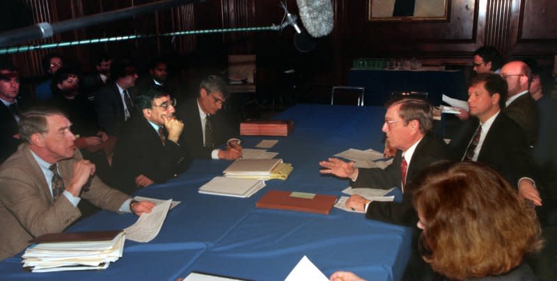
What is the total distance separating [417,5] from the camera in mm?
8469

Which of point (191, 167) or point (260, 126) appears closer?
point (191, 167)

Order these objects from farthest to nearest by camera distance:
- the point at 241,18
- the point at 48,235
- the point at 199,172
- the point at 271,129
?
1. the point at 241,18
2. the point at 271,129
3. the point at 199,172
4. the point at 48,235

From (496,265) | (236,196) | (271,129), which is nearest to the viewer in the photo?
(496,265)

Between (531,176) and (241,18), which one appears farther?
(241,18)

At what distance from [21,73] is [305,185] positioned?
3.90m

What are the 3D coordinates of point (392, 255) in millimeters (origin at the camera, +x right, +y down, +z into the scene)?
(484, 490, 1906)

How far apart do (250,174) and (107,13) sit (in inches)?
80.4

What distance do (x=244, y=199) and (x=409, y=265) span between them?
106 centimetres

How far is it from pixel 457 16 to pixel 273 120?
553cm

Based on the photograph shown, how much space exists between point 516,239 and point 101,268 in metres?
1.51

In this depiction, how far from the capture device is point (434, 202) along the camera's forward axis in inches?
54.7

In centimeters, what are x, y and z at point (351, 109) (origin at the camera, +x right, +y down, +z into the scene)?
(91, -39, 561)

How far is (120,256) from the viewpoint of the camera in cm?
187

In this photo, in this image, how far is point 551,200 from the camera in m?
2.94

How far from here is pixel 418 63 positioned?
26.3ft

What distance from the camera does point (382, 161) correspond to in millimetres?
3324

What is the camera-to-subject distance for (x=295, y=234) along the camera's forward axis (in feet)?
6.89

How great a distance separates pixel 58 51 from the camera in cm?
537

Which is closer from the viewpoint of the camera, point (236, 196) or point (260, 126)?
point (236, 196)

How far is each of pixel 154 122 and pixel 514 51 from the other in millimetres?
7258

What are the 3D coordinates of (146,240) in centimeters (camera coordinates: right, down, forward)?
(-60, 45, 204)

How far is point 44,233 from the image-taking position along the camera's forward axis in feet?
7.02
